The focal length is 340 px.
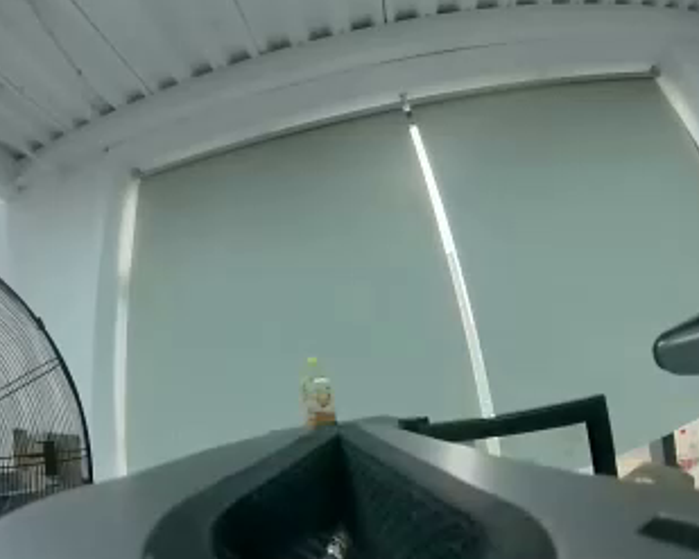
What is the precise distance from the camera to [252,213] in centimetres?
189.1

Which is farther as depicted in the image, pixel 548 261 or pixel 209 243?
pixel 209 243

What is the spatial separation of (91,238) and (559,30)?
10.383 ft

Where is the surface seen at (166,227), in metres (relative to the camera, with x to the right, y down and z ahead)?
(-1.170, -0.321, 1.986)

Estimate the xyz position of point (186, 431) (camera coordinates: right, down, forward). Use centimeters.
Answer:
(-84.4, 81.1, 162.0)

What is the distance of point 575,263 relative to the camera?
1.503 m

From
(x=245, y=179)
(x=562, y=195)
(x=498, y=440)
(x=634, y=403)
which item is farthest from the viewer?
(x=245, y=179)

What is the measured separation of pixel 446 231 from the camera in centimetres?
165.7

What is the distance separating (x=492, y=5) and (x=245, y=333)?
2382 millimetres

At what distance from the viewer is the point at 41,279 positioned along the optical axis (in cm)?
179.9

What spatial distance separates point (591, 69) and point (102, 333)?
3351mm

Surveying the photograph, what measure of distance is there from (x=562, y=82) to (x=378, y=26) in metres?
1.204

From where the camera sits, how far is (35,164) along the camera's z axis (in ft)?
6.766

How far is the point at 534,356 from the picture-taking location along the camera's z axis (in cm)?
144.3

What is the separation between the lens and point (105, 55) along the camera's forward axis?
1.528m

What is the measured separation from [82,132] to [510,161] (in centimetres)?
293.4

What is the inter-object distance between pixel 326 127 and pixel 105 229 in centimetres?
152.9

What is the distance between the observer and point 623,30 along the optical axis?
151.0cm

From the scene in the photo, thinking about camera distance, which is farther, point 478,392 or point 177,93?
point 177,93

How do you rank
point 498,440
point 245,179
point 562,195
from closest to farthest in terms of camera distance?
point 498,440
point 562,195
point 245,179

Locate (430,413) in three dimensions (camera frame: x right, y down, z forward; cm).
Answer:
(36.4, 59.9, 146.9)

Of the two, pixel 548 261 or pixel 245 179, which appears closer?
pixel 548 261

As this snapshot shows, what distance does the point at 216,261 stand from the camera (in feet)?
6.070
